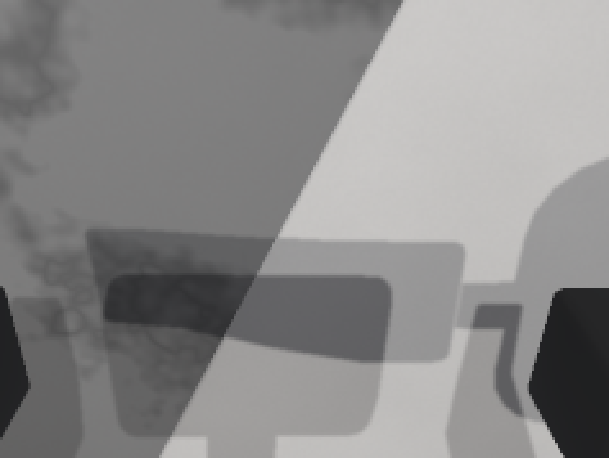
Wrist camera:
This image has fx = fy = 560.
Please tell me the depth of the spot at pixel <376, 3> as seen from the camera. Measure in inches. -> Around 3.1 in.
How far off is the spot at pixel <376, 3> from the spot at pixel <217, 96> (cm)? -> Roughly 2.6 cm.
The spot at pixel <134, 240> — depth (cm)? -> About 9.5 cm from the camera.
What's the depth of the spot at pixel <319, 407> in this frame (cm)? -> Depth: 12.0 cm.
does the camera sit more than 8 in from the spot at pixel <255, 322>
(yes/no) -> No
